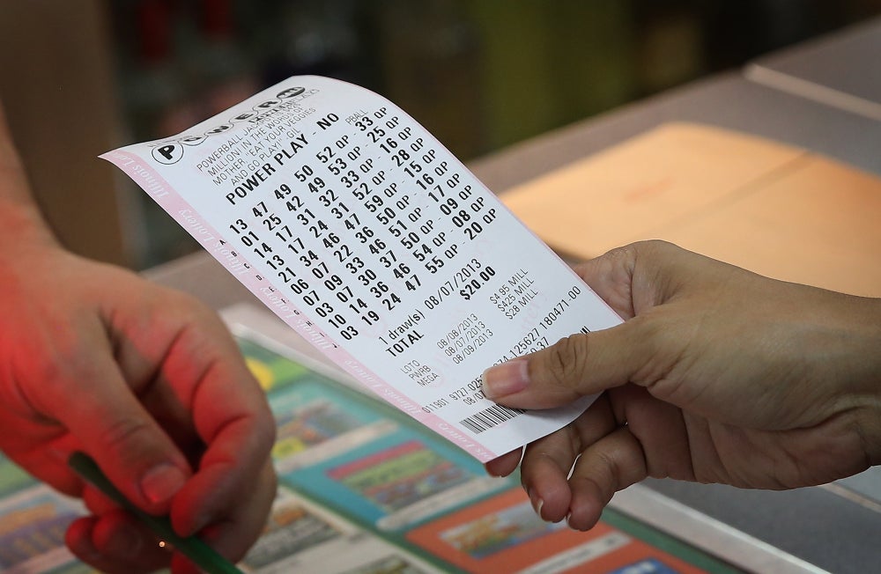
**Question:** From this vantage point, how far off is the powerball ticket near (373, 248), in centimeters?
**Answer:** Maybe 55.5 centimeters.

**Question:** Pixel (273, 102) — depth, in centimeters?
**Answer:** Close to 57.7 centimeters.

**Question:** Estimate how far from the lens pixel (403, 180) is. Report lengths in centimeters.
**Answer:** Roughly 56.6 centimeters.

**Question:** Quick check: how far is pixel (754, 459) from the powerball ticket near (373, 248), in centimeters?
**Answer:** Somewhere around 15.5 centimeters.

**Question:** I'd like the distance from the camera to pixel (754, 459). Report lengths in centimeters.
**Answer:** Looks like 59.7 centimeters.

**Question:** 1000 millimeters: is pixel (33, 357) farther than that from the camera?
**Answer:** Nope.

